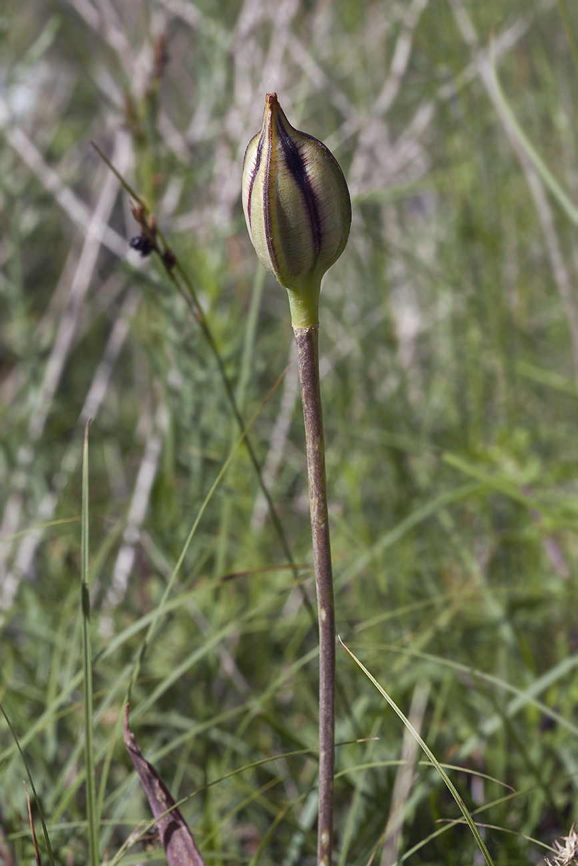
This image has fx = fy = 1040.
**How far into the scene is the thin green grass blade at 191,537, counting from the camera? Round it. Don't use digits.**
twenty-two centimetres

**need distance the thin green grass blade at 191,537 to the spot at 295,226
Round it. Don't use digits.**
eight centimetres

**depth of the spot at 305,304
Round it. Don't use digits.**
seventeen centimetres

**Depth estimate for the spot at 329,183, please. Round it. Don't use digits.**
seventeen centimetres

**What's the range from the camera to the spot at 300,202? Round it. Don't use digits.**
seventeen centimetres

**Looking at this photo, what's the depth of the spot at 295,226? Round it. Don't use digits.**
seventeen centimetres

